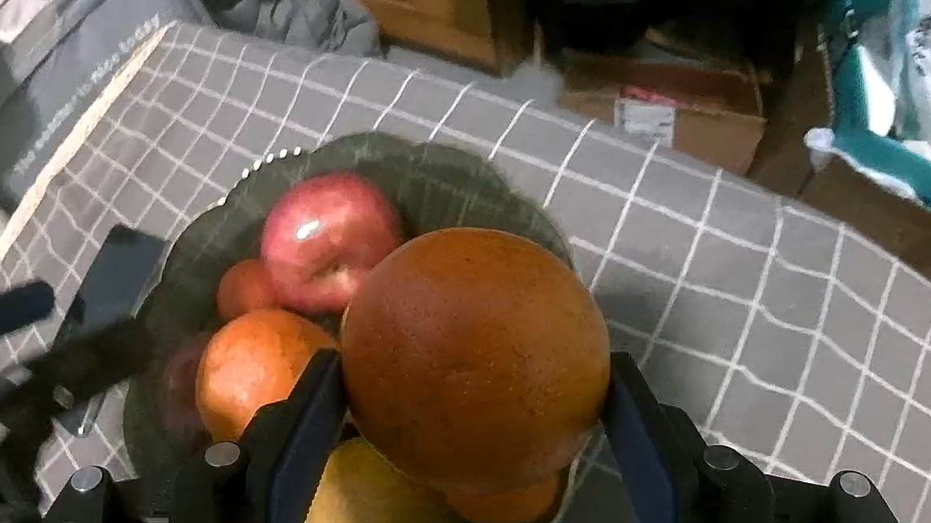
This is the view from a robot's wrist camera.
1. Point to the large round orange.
(475, 351)
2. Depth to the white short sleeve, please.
not in frame
